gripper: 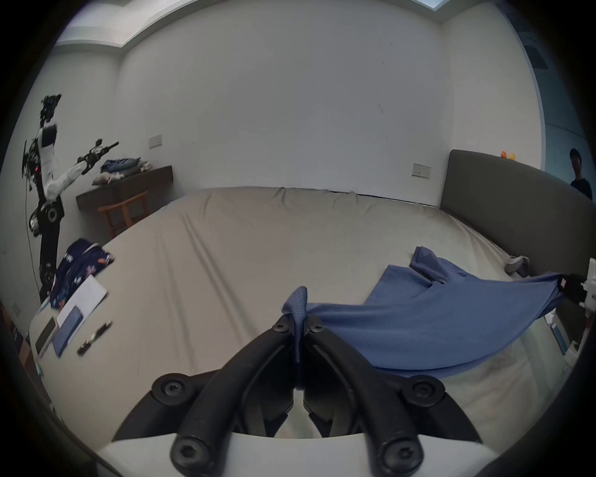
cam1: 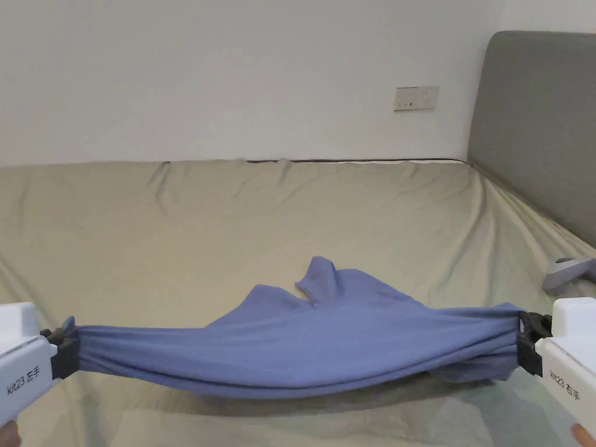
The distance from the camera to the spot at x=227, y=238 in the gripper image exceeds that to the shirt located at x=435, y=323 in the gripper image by 29.8cm.
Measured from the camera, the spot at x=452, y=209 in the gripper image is 96.2cm away.
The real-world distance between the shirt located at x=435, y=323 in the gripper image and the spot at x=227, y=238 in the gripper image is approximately 63.2cm.
